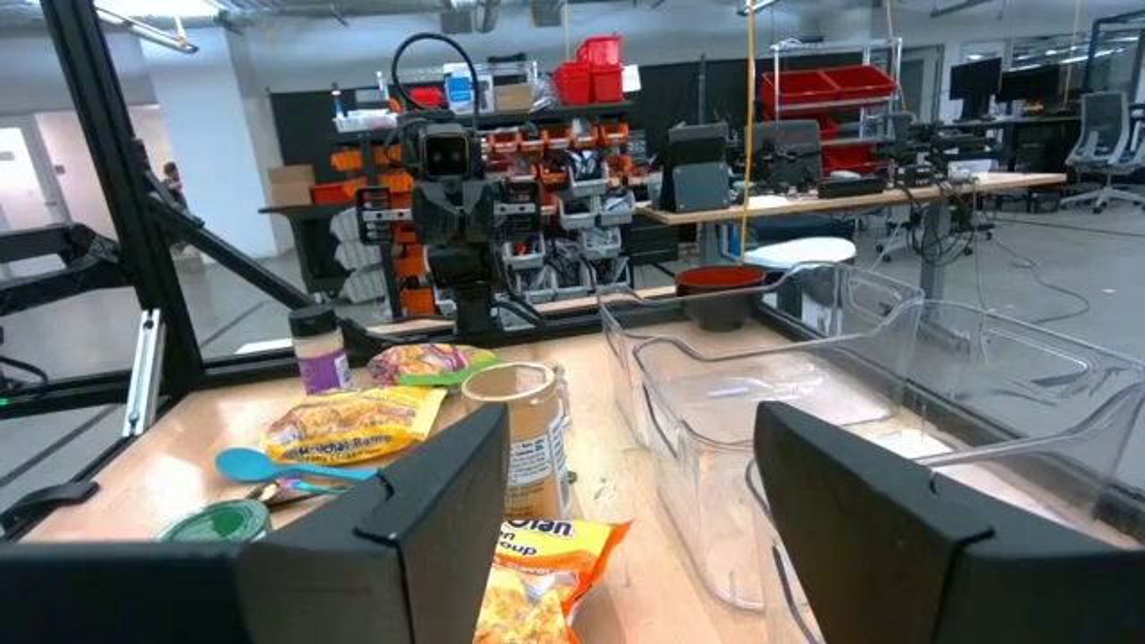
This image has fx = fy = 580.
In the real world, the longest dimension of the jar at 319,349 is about 78 millimeters.
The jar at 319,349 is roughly 41 millimeters across.
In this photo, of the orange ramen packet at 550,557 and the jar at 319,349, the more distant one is the jar.
